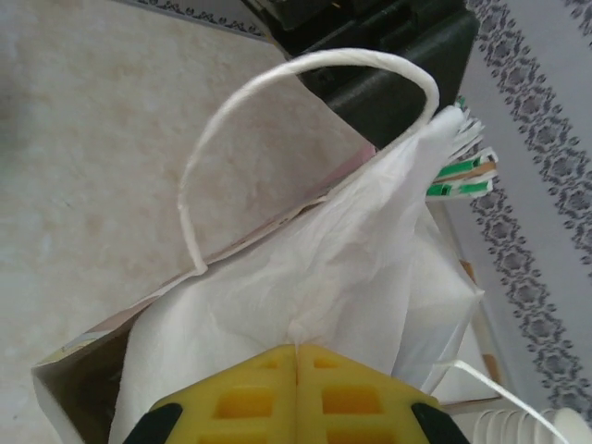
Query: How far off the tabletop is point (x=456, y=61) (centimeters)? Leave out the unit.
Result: 34.8
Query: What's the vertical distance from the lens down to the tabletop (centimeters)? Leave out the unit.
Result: 39.9
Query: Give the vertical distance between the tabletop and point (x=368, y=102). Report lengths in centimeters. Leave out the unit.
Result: 32.6
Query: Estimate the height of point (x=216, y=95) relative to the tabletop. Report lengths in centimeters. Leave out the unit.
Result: 0.0
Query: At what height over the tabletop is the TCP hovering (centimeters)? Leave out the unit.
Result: 31.3
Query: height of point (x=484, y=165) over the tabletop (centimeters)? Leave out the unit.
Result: 22.0
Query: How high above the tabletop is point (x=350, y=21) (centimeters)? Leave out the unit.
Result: 34.0
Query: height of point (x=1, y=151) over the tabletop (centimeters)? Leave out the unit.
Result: 0.0
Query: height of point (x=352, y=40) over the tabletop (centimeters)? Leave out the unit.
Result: 33.7
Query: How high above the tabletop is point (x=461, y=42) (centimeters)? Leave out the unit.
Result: 35.3
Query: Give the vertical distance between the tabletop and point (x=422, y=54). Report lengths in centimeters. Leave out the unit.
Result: 34.5
